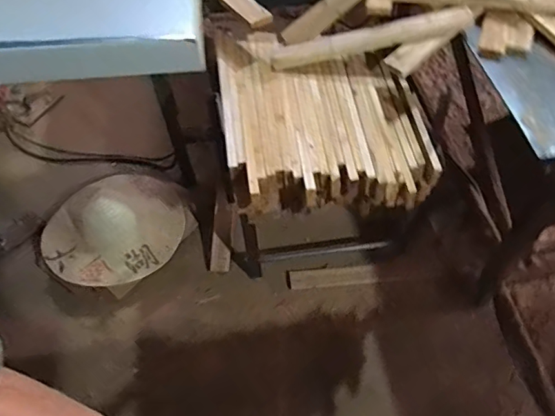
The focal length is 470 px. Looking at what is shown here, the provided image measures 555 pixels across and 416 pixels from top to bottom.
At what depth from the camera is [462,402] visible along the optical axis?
4.164 feet

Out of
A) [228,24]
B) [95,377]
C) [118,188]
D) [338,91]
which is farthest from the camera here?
[118,188]

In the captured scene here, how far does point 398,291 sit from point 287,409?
0.525m

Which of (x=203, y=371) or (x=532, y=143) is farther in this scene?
(x=203, y=371)

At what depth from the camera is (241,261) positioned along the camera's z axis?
153.3 cm

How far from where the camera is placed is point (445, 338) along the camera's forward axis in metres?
1.410

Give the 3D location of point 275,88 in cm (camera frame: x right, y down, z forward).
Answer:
(0.0, -28.0, 114.3)

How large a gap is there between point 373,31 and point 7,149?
140.2cm

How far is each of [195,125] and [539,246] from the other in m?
1.127

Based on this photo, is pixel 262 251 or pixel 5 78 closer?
pixel 5 78

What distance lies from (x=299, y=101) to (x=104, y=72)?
1.572ft

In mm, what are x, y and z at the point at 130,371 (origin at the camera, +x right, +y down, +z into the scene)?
(-414, 470, 1380)

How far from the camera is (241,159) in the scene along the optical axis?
1018 mm

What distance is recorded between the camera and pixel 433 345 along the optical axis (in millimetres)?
1417

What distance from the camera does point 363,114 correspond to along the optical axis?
1.087 metres

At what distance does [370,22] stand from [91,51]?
71.8 cm

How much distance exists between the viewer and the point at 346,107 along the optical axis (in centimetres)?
111.1

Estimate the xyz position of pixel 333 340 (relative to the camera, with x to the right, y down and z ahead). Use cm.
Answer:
(17.2, 40.2, 139.9)

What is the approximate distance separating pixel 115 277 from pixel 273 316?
493 millimetres

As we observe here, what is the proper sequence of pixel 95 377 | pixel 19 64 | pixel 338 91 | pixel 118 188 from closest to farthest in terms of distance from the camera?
1. pixel 19 64
2. pixel 338 91
3. pixel 95 377
4. pixel 118 188

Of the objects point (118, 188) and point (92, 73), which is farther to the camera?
point (118, 188)

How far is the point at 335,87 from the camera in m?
1.148

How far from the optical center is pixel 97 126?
2.025 m
